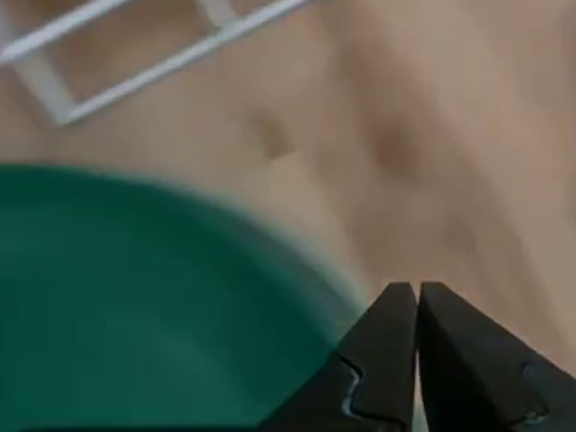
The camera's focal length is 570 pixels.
I'd like the distance from the camera to the spot at (561, 182).
Answer: 208 mm
Tell me which of the spot at (356, 341) and the spot at (550, 243) sits nearer to the lens.
Answer: the spot at (356, 341)
Out of the spot at (266, 20) and the spot at (447, 310), which is closer in?
Answer: the spot at (447, 310)
What's the z-distance of the spot at (452, 275) from the camera?
Answer: 215 mm
How far is the spot at (487, 6) from me, looking through this camera?
Answer: 214 mm
